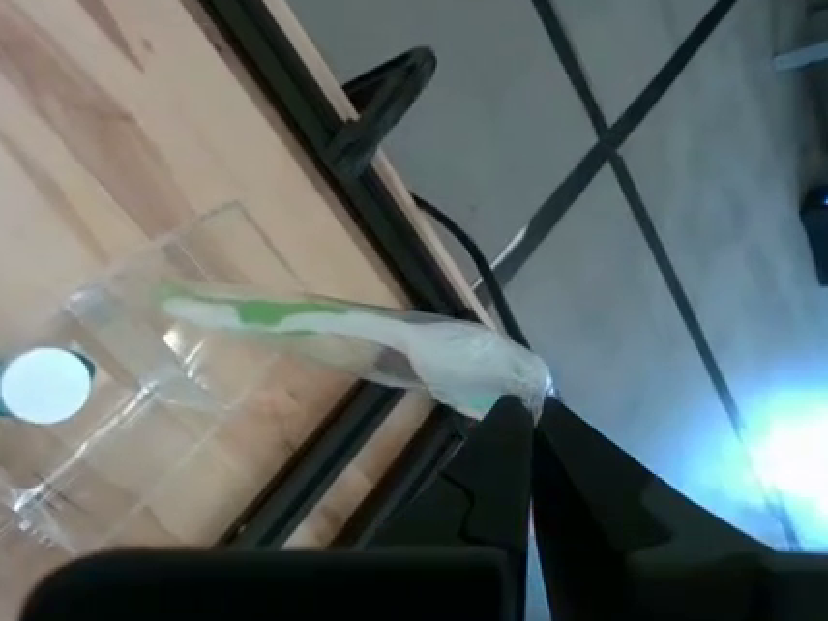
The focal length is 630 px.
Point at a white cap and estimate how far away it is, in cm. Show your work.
Pixel: (45, 385)
Edge pixels: (44, 349), (44, 424)
Span in the image = 424 - 349 = 75 px
Actual span ~ 2.2 cm
Depth = focal length * actual span / span in the image = 630 * 2.2 / 75 = 18.5 cm
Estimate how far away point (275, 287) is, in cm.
33.3
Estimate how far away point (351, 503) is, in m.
0.36
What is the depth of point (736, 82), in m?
2.55
